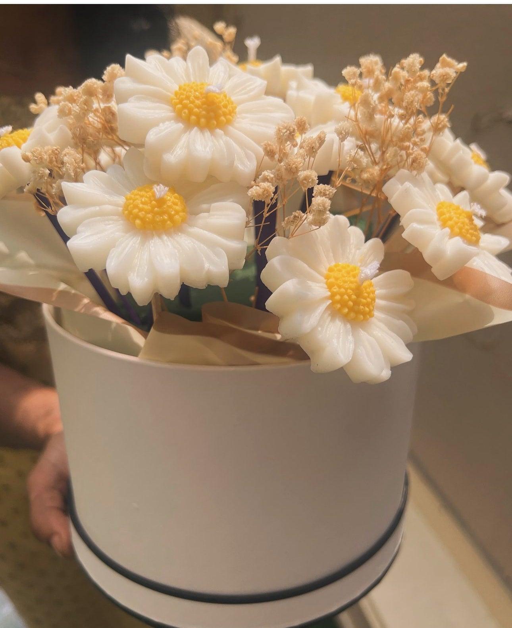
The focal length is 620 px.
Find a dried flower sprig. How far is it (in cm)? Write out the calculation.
Position in the image: (390, 124)
Edges: (366, 232), (419, 54)
Apparent size = sqrt((419 - 366)^2 + (232 - 54)^2) = 186 px
Physical size ≈ 8.1 cm
Depth = focal length * physical size / apparent size = 620 * 8.1 / 186 = 27.0 cm
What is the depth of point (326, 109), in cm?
30.6
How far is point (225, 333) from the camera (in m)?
0.278
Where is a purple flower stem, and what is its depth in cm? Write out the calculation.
Position in the image: (262, 254)
Edges: (260, 308), (263, 201)
Apparent size = sqrt((263 - 260)^2 + (308 - 201)^2) = 107 px
Physical size ≈ 5.0 cm
Depth = focal length * physical size / apparent size = 620 * 5.0 / 107 = 29.0 cm
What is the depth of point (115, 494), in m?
0.295
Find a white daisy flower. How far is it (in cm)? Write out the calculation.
Position in the image: (153, 229)
Edges: (57, 214), (245, 244)
Apparent size = sqrt((245 - 57)^2 + (244 - 214)^2) = 190 px
Physical size ≈ 7.5 cm
Depth = focal length * physical size / apparent size = 620 * 7.5 / 190 = 24.5 cm
